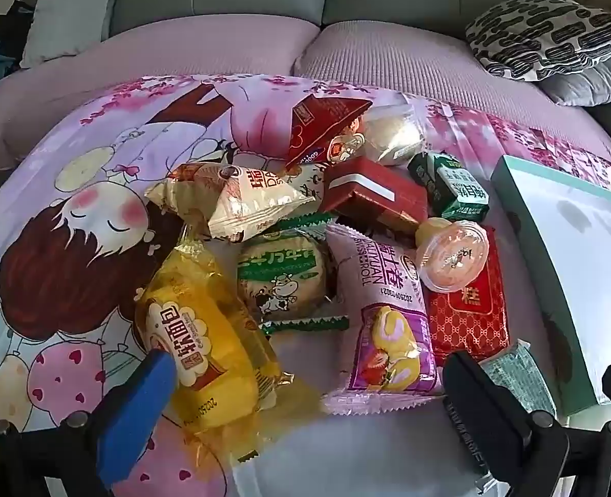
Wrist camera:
Which one is closer to the lens, pixel (99, 200) or pixel (301, 463), in this image?
pixel (301, 463)
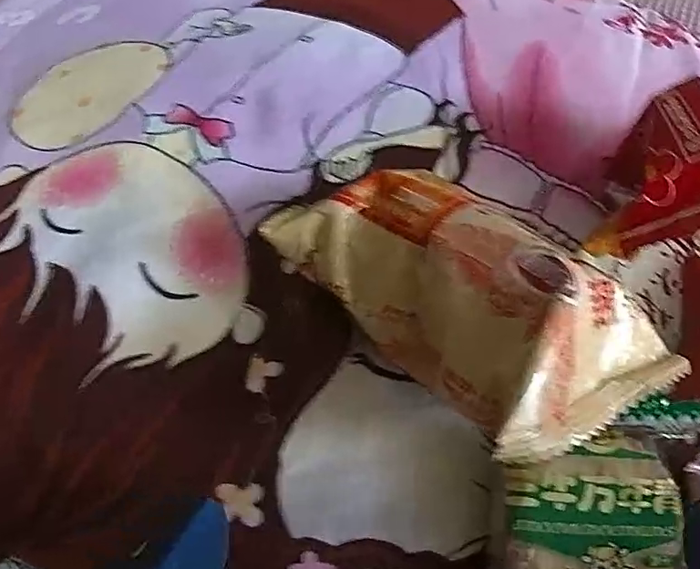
Which one is closer to the lens, pixel (589, 350) or pixel (204, 386), in this image?
pixel (589, 350)
